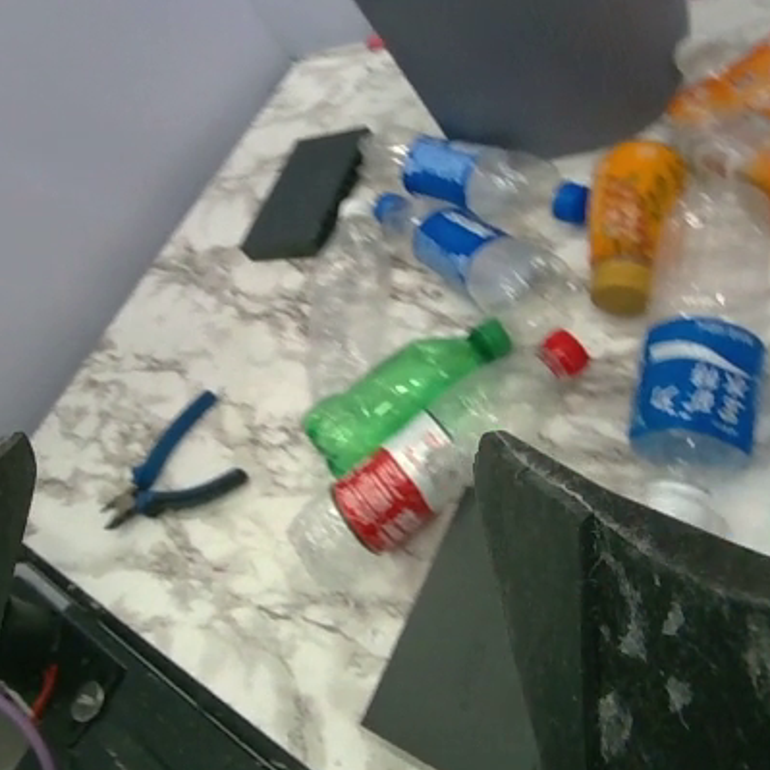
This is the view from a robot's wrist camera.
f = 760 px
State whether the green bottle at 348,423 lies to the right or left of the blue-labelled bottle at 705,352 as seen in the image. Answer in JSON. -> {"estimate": "left"}
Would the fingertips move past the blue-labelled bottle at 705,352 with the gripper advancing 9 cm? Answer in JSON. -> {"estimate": false}
